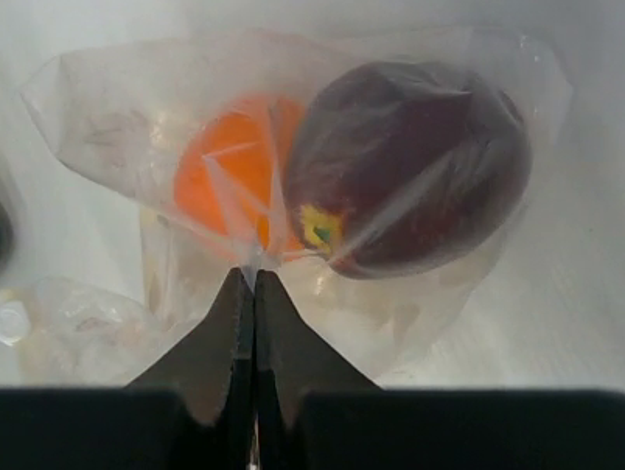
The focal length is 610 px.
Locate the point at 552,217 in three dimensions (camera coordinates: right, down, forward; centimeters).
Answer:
(10.0, -0.8, 26.4)

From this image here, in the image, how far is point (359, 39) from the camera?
287mm

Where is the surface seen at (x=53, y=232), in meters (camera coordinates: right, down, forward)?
(-0.177, -0.001, 0.402)

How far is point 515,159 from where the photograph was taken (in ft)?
0.828

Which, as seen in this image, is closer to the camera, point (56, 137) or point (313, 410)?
point (313, 410)

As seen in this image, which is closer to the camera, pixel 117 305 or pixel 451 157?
pixel 451 157

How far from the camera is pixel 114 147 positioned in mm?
350

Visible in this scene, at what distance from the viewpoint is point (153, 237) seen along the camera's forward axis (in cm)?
35.8

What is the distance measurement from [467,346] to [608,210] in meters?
0.085

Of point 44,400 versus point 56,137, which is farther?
point 56,137

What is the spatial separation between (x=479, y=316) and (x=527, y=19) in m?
0.130

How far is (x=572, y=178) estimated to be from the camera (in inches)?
10.15

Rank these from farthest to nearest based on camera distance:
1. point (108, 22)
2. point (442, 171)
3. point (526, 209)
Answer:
1. point (108, 22)
2. point (526, 209)
3. point (442, 171)

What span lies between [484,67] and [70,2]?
10.11 inches

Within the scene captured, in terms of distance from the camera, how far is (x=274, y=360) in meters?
0.091

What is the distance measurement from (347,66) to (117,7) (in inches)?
6.08

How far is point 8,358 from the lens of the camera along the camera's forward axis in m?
0.444

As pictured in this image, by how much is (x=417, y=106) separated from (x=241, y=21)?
118mm

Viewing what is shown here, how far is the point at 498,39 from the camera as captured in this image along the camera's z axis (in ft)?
0.855

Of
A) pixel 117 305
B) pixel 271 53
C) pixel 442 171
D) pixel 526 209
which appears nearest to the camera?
pixel 442 171

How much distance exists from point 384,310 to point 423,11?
5.38 inches

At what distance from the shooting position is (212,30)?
12.64 inches

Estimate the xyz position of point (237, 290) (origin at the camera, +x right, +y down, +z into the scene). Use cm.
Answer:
(-1.6, 1.1, 12.7)
